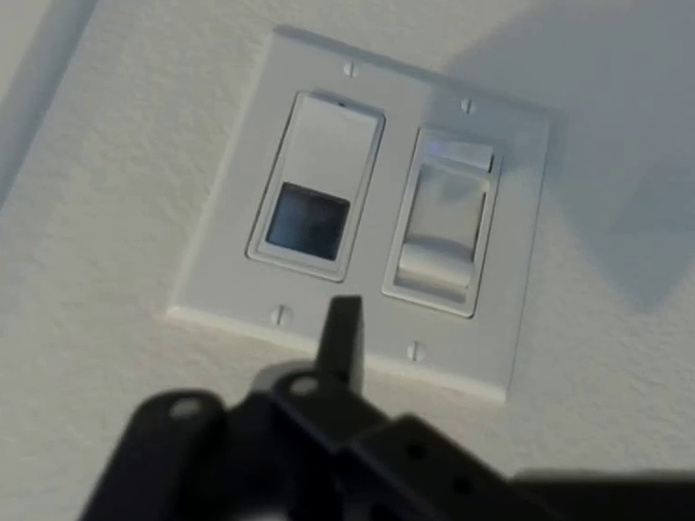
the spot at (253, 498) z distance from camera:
0.117 m
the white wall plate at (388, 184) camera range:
0.239 m
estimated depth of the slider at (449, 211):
0.239 m
